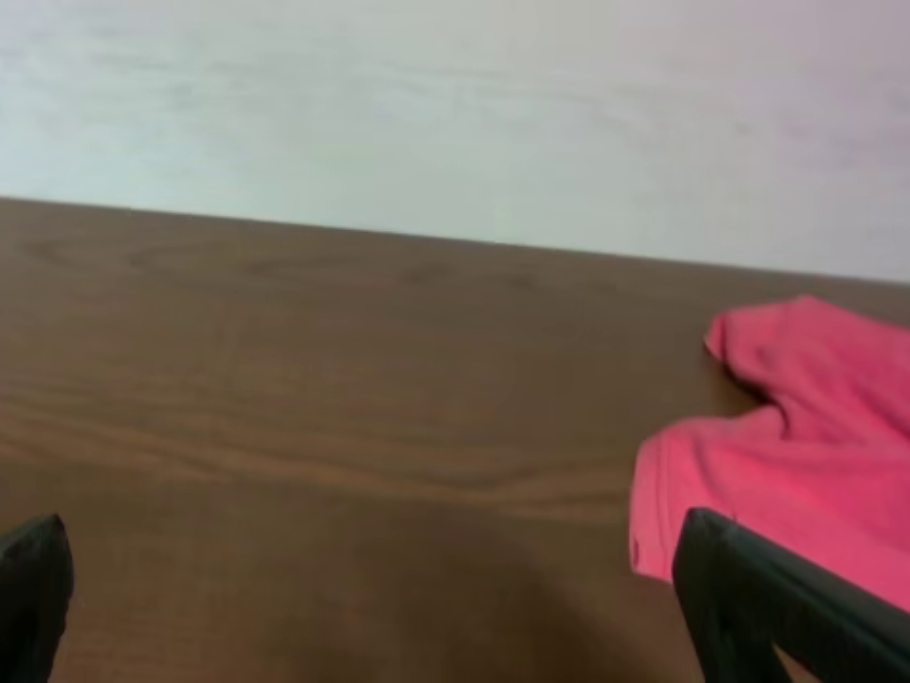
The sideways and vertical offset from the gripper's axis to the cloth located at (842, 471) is 25 cm to the right and 13 cm down.
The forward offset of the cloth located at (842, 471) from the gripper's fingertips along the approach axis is 20 cm.
